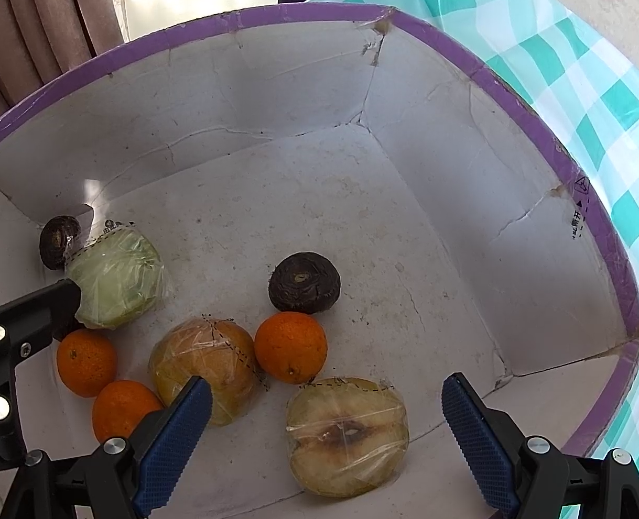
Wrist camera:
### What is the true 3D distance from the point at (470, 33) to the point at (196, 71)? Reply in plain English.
distance from the point at (470, 33) to the point at (196, 71) is roughly 23.5 cm

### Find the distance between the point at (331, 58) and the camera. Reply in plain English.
The point at (331, 58) has a depth from the camera of 19.9 cm.

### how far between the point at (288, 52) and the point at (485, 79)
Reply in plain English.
The straight-line distance between the point at (288, 52) and the point at (485, 79) is 12.5 cm.

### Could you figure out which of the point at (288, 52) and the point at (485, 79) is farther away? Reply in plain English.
Between the point at (288, 52) and the point at (485, 79), the greater distance from the camera belongs to the point at (288, 52).

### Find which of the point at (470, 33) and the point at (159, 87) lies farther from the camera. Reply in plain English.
Between the point at (470, 33) and the point at (159, 87), the greater distance from the camera belongs to the point at (470, 33).

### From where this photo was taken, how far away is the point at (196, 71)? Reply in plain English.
From the lens, the point at (196, 71) is about 17.3 cm away.

